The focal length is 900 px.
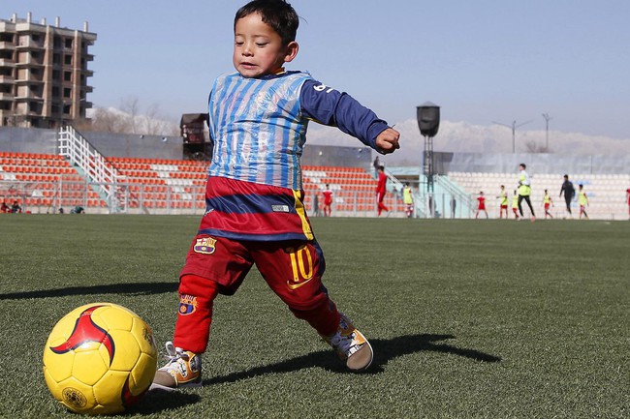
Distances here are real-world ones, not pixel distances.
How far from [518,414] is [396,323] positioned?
240cm

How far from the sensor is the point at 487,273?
9930 millimetres

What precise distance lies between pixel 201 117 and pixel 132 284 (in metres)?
38.9

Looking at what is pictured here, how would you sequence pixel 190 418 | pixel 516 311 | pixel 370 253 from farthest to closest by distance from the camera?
pixel 370 253 → pixel 516 311 → pixel 190 418

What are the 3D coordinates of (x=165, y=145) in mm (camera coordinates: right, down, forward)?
(-7485, -3198, 45125)

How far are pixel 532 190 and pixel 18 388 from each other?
169 feet

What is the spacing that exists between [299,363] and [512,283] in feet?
16.6

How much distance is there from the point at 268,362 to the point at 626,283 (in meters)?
6.05

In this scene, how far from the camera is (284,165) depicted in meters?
3.76

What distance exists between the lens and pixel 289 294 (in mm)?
3758

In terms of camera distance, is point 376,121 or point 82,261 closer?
point 376,121

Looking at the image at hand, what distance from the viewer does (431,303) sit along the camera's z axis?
22.6 ft

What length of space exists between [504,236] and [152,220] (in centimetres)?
1146

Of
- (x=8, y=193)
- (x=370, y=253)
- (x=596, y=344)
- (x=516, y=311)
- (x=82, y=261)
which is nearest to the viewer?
(x=596, y=344)

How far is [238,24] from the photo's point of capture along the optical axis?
3.80 meters

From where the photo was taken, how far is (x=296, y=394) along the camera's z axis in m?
3.52

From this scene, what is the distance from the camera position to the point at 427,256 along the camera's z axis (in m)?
12.4

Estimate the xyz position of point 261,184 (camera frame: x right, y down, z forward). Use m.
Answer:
(-0.22, -0.10, 3.70)

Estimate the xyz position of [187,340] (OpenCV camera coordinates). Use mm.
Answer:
(-510, 524, 3615)

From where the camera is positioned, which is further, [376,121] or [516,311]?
[516,311]

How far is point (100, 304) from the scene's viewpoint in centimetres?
343

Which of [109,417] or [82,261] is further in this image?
[82,261]

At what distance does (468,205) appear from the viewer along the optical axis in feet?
150
